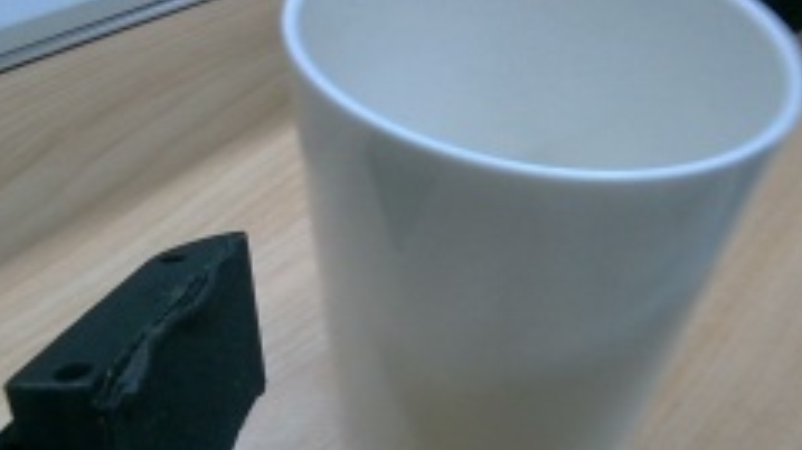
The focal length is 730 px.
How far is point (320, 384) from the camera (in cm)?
18.3
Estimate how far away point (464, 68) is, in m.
0.14
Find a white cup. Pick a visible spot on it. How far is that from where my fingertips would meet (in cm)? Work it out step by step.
Where the fingertips would meet: pixel (551, 308), depth: about 11.2 cm
White cup: pixel (552, 85), depth: about 14.2 cm
Ahead = object depth - fingertip depth = 14.2 - 11.2 = 3.0 cm
Right of the fingertips: about 0.3 cm
Down from the fingertips: about -4.3 cm
Distance = sqrt(ahead^2 + right^2 + down^2) = sqrt(3.0^2 + 0.3^2 + (-4.3)^2) = 5.3 cm
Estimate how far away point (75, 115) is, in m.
0.25
